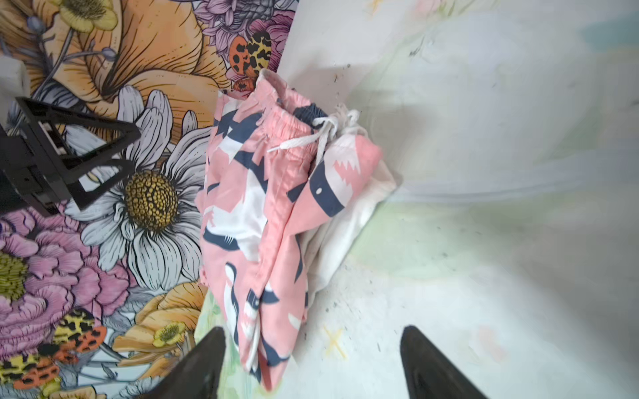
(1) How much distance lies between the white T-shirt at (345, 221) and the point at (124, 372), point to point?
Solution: approximately 0.583 m
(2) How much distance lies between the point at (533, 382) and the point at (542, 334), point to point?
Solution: approximately 0.022 m
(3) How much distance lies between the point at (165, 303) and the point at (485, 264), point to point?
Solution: approximately 0.545 m
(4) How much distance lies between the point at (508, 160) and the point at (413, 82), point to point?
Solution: approximately 0.097 m
